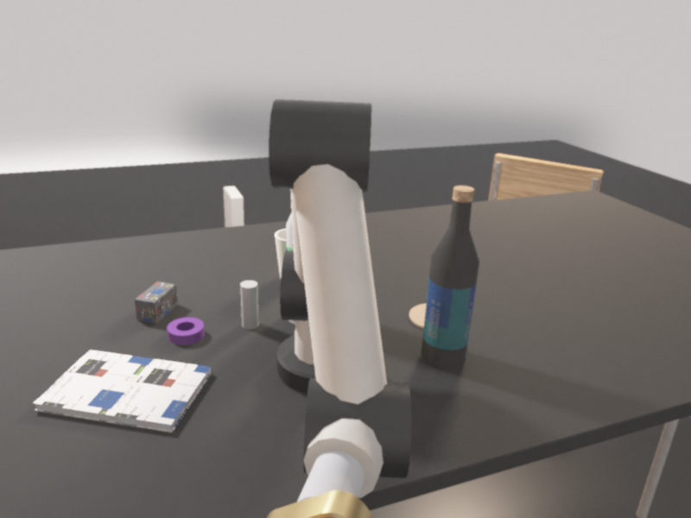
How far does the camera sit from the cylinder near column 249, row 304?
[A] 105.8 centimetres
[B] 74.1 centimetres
[A]
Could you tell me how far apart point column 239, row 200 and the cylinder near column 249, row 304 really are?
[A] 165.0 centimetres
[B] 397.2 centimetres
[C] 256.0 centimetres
[A]
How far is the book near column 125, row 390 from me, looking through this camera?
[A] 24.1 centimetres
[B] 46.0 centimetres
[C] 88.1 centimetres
[C]
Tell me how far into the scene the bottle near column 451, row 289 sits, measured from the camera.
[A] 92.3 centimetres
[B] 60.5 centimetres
[A]
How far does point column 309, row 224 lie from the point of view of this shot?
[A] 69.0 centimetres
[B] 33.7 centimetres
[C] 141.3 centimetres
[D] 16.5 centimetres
[A]
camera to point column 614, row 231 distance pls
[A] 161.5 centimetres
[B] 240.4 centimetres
[A]
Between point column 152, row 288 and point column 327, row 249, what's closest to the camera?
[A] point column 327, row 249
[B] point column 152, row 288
[A]
